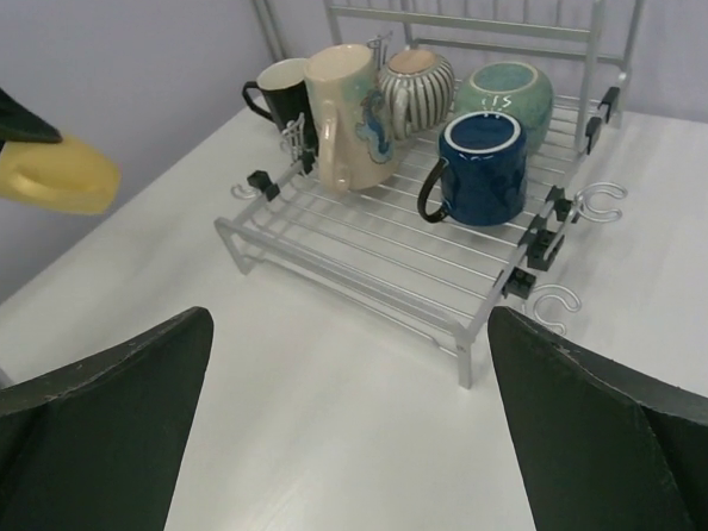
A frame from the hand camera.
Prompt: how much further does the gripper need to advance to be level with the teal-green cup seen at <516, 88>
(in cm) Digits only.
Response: 36

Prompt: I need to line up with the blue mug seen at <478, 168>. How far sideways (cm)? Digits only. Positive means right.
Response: 11

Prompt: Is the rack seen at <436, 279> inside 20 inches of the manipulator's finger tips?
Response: Yes.

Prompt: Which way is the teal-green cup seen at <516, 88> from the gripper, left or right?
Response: right

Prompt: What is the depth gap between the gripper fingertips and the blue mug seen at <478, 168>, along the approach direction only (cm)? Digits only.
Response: 26

